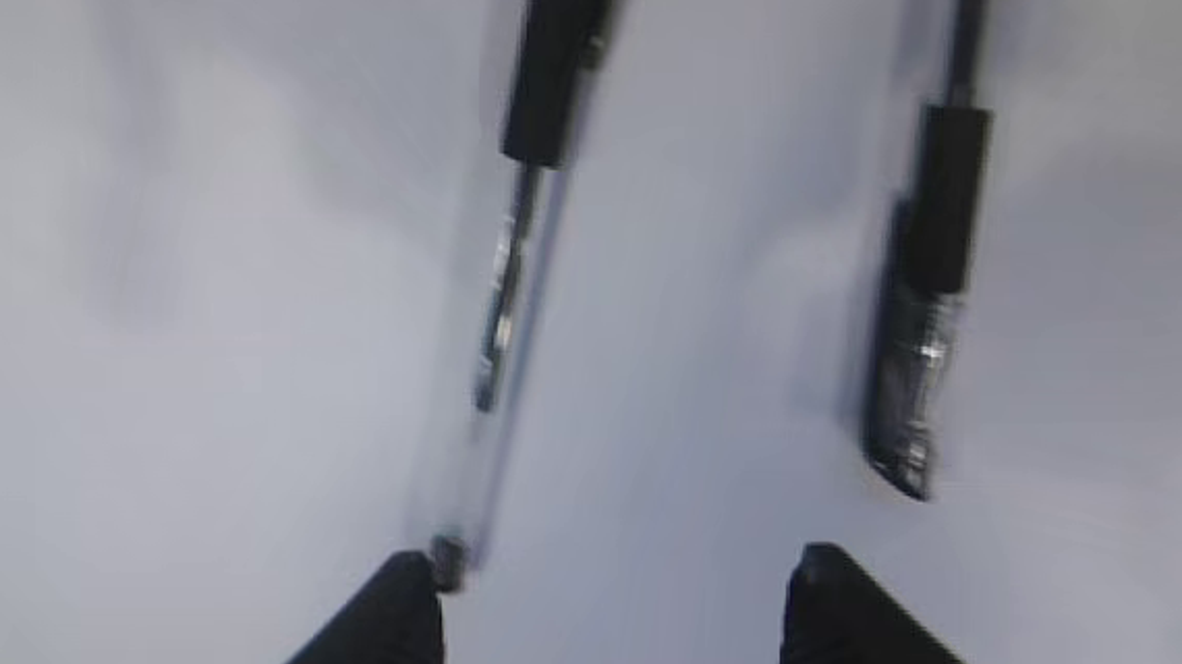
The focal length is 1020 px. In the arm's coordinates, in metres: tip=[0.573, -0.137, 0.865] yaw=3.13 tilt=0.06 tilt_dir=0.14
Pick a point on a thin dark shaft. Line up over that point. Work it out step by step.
Thin dark shaft: pixel (969, 9)
Going straight down, the gripper lands at: (620, 346)
Offset right in the picture ≈ 0.053 m
Offset up in the picture ≈ 0.058 m
Picture right, in the arm's axes = (cos(yaw), sin(yaw)) = (cos(3.13), sin(3.13)) = (-1.000, 0.012)
Picture up, in the arm's axes = (-sin(yaw), cos(yaw)) = (-0.012, -1.000)
Move = offset right × picture right + offset up × picture up = 0.053 × (-1.000, 0.012) + 0.058 × (-0.012, -1.000) = (-0.054, -0.057) m
Target = tip + move = (0.573, -0.137) + (-0.054, -0.057) = (0.519, -0.194) m
Length of the move = √((-0.054)² + (-0.057)²) = 0.079 m
Lined up already (within 0.02 m)? 0.079 ≥ 0.02, so no
